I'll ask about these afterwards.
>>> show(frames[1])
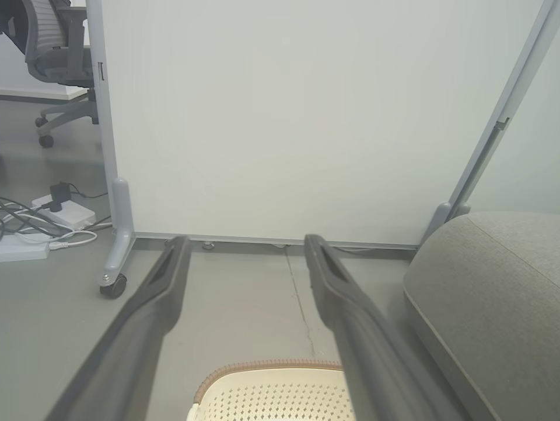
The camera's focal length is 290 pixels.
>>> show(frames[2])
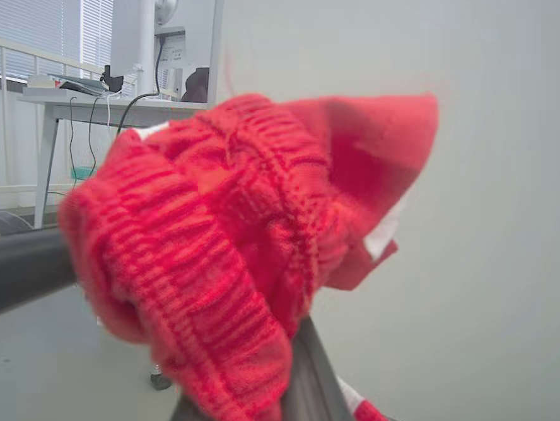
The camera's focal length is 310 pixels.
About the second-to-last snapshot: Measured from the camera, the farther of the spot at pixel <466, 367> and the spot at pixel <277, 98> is the spot at pixel <277, 98>.
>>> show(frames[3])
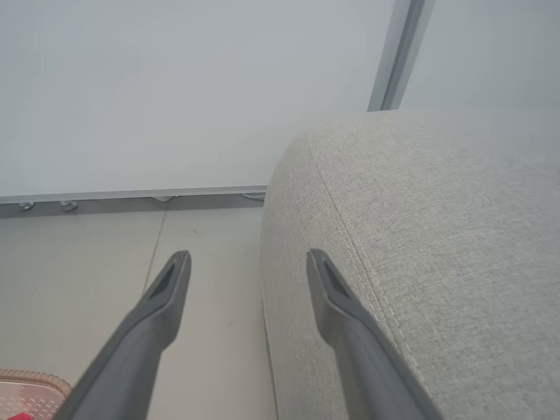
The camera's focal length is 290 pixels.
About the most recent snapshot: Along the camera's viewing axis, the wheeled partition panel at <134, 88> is 48.0 cm out.
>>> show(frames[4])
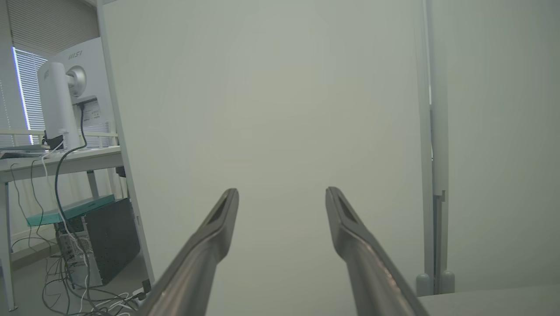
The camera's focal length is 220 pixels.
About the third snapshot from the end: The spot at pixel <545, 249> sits 52.7 cm from the camera.
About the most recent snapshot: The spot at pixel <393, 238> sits 63.8 cm from the camera.
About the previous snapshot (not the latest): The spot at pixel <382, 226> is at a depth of 18.9 cm.
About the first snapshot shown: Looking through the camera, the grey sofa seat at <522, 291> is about 45.2 cm away.
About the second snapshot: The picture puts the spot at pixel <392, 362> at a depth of 65.3 cm.
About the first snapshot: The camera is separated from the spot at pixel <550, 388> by 39.1 cm.
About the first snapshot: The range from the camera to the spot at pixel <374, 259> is 96.0 cm.
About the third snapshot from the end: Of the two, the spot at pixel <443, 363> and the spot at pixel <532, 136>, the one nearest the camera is the spot at pixel <532, 136>.
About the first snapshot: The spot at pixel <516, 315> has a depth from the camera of 45.0 cm.
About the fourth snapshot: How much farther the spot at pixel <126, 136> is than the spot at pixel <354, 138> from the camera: 9.7 cm.
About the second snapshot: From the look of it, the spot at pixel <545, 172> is 52.4 cm from the camera.
